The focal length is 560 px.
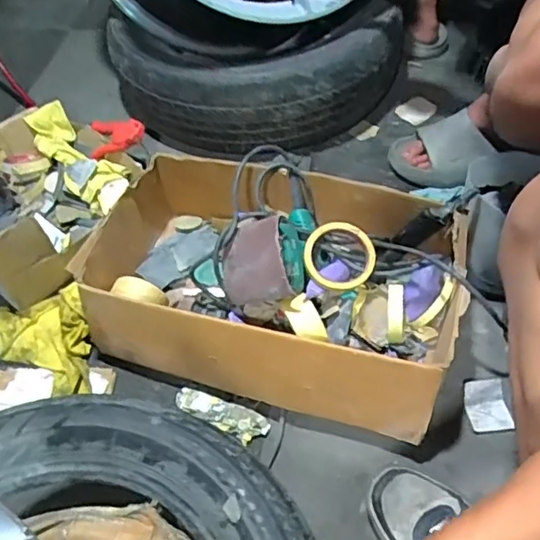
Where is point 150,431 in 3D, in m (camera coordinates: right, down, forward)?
(-0.128, 0.173, 0.600)

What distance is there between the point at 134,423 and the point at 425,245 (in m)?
0.46

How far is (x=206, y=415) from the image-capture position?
75.2cm

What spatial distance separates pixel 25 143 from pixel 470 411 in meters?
0.89

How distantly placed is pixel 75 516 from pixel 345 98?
769 mm

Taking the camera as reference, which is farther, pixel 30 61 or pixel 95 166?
pixel 30 61

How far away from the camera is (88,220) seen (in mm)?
945

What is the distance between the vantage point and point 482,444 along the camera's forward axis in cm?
70.4

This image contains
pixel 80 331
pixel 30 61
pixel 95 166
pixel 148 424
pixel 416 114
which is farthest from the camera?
pixel 30 61

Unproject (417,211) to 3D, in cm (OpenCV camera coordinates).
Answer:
(20.7, -8.2, 78.3)

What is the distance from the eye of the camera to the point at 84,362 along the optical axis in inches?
31.16

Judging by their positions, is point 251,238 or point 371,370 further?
point 251,238

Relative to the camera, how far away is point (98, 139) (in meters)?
1.03

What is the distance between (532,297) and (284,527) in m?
0.31

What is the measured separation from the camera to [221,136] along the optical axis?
3.287 ft

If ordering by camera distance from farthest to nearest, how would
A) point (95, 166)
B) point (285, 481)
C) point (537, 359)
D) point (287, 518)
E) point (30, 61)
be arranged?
point (30, 61), point (95, 166), point (285, 481), point (287, 518), point (537, 359)

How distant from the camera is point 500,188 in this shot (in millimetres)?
820

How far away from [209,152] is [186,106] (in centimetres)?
11.2

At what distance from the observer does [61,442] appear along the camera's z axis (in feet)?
1.98

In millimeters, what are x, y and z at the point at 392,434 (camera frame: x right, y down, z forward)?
(152, 204, 688)

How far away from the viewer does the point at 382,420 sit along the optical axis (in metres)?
0.68

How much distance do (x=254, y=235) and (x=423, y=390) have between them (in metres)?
0.28
